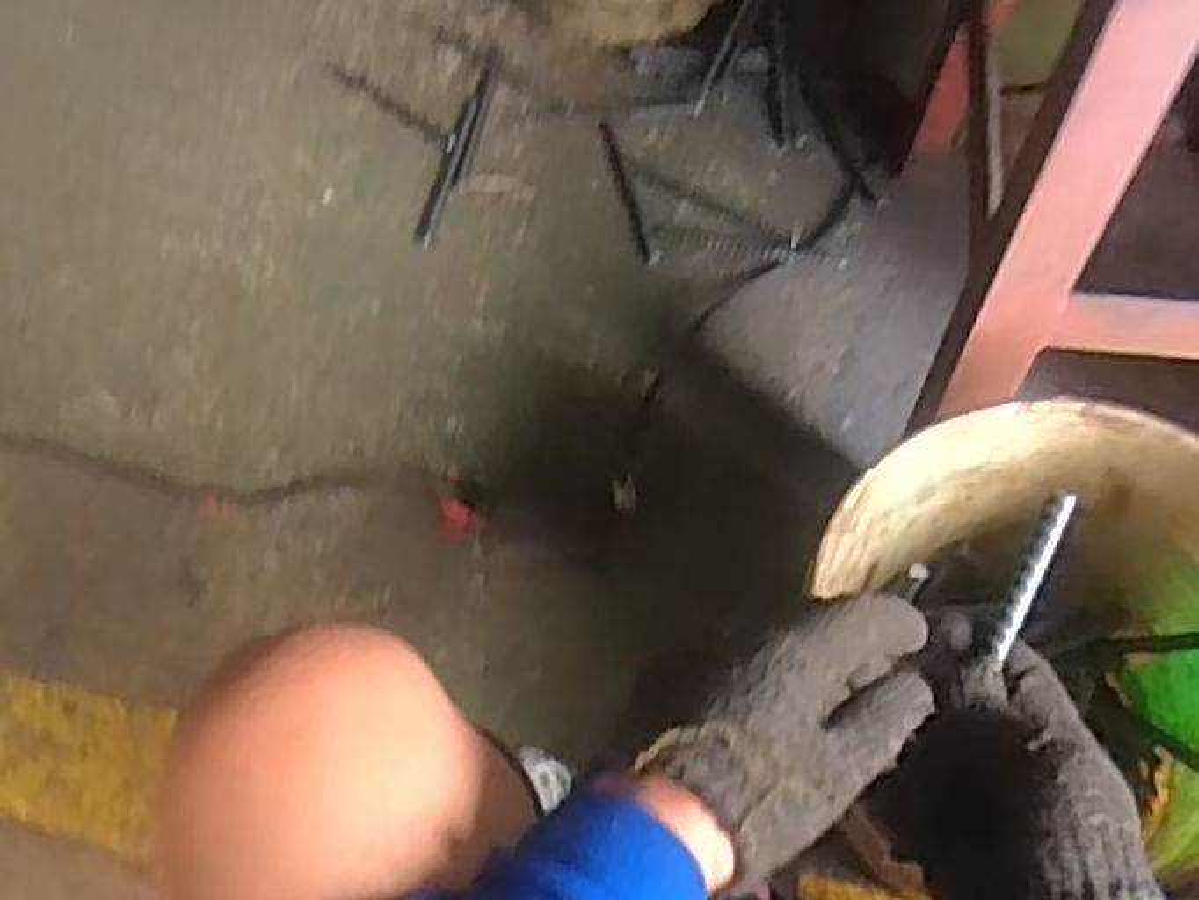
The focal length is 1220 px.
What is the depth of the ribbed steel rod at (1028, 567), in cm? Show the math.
Endpoints: (1068, 490), (992, 663)
Real span ≈ 8.4 cm
Apparent span = √((1068 − 992)² + (663 − 490)²) = 189 px
Distance from the camera = focal length × real span ÷ apparent span = 1220 × 8.4 ÷ 189 = 54.2 cm
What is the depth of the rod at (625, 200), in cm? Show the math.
Endpoints: (600, 121), (651, 264)
Real span ≈ 15.8 cm
Apparent span = √((651 − 600)² + (264 − 121)²) = 152 px
Distance from the camera = focal length × real span ÷ apparent span = 1220 × 15.8 ÷ 152 = 126.8 cm
